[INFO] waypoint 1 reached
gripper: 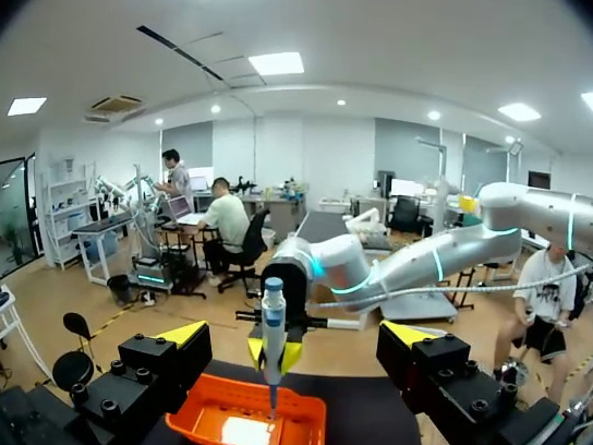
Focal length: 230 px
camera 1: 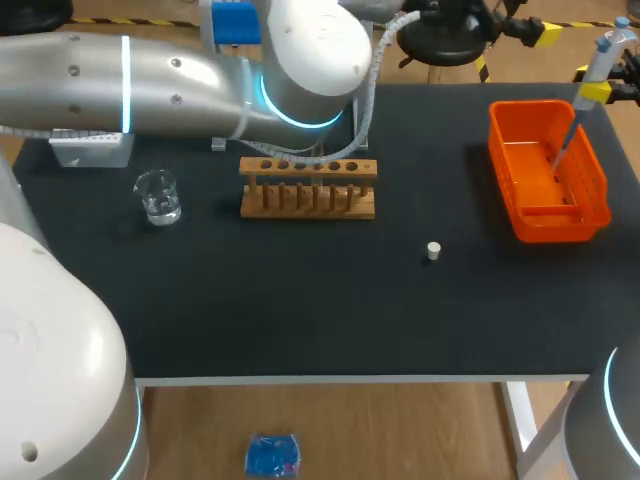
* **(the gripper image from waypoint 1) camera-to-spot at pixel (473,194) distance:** 4.42 m.
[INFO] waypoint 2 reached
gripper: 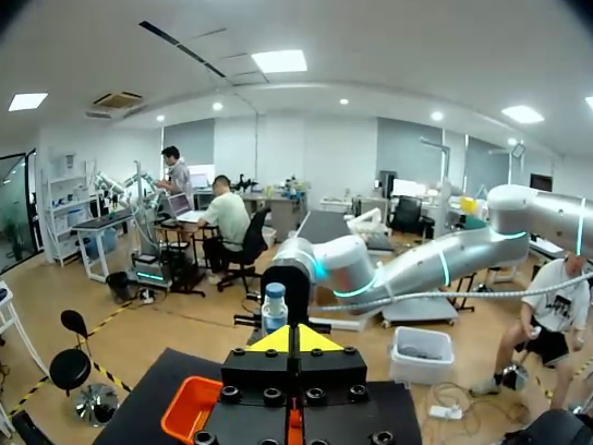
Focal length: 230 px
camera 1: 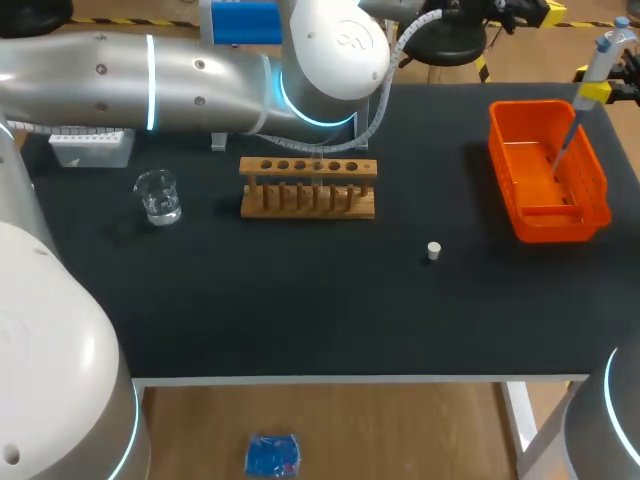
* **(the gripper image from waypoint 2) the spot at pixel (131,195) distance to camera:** 2.08 m.
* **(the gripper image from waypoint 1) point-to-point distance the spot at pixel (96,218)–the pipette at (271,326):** 5.21 m.
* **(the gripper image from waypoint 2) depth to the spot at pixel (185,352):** 1.38 m.
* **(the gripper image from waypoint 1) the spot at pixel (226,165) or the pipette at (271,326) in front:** The pipette at (271,326).
